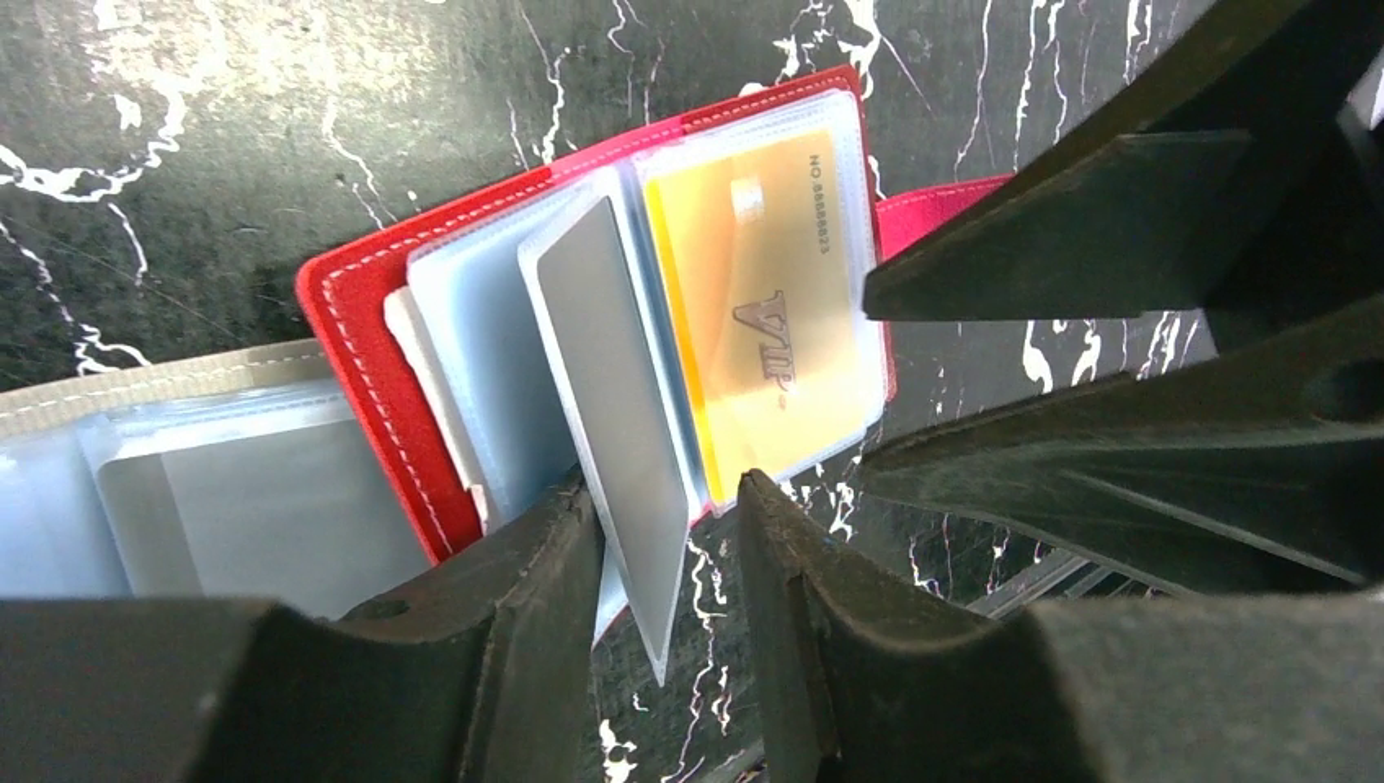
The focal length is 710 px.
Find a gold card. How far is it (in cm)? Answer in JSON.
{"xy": [746, 207], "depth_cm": 16.7}
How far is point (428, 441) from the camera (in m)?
0.121
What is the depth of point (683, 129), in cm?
16.4
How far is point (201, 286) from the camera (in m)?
0.125
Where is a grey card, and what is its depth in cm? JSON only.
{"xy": [593, 322], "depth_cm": 13.2}
